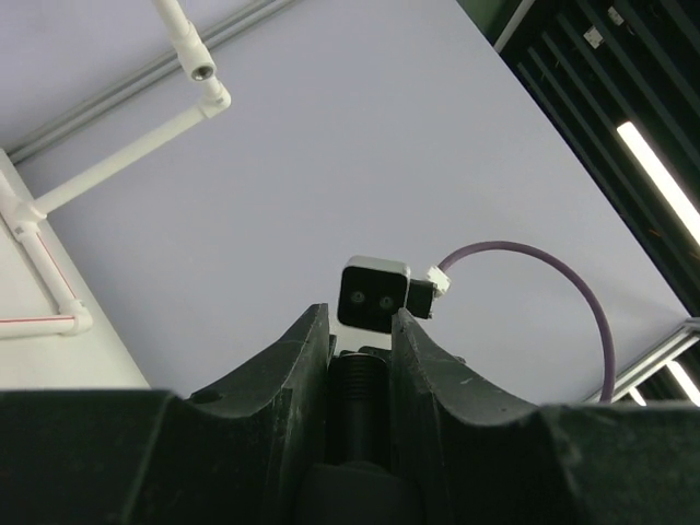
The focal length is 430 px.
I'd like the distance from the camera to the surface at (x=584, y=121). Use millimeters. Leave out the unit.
2173

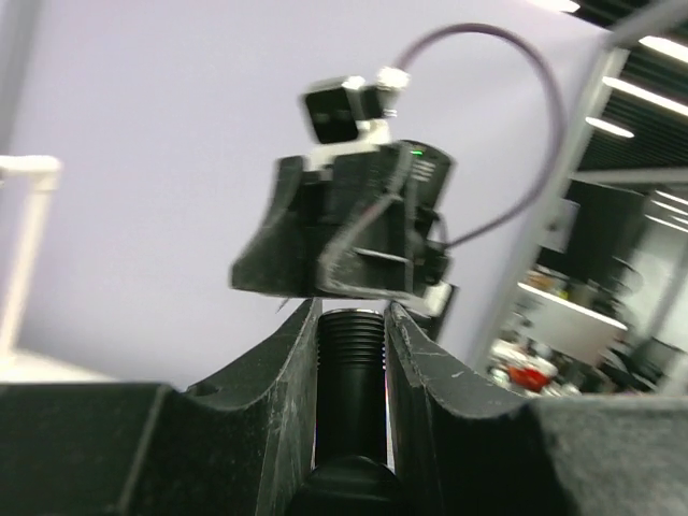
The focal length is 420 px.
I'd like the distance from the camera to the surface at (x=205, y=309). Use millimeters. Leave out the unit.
844

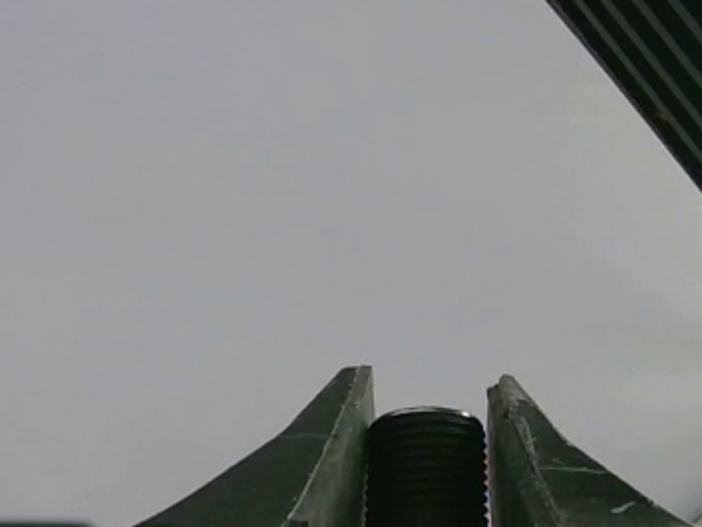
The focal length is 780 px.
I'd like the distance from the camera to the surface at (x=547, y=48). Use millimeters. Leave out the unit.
892

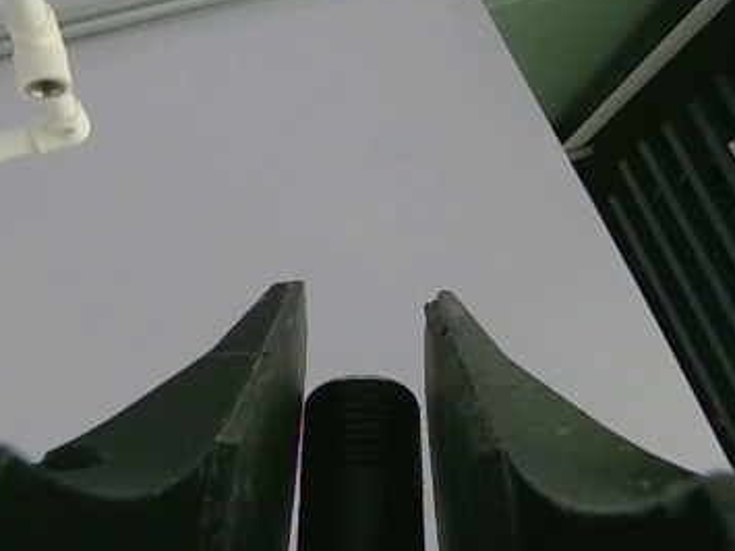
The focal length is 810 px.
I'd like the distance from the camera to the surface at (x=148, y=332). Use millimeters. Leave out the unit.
855

